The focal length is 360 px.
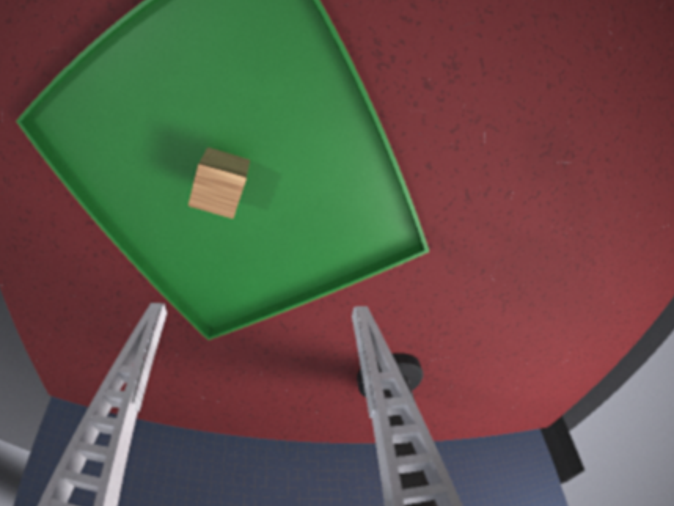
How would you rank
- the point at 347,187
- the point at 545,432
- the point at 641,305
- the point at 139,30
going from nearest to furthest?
the point at 139,30
the point at 347,187
the point at 641,305
the point at 545,432

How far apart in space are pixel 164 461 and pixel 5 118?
562mm

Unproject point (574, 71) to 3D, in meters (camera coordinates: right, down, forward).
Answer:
(0.224, -0.162, 0.251)

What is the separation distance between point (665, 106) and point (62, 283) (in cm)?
73.2

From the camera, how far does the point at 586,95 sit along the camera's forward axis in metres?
0.266

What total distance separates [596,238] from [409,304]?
0.263m

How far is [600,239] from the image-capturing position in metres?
0.380

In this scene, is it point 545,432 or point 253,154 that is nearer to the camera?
point 253,154

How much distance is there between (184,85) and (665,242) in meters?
0.681

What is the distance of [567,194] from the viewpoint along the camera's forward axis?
331 mm

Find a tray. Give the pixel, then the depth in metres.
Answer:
(245, 101), 0.239 metres

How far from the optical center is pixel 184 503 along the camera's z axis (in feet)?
1.456

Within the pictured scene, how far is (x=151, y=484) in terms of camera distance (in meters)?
0.446

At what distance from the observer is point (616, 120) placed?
0.929 feet

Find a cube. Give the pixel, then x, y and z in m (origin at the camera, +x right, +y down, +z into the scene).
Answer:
(219, 183), at (-0.082, -0.049, 0.238)

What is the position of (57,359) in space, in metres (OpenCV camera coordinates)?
(-0.401, 0.159, 0.391)

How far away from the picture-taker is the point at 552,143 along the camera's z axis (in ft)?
0.963

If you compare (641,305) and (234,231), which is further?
(641,305)

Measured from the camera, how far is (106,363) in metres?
0.403
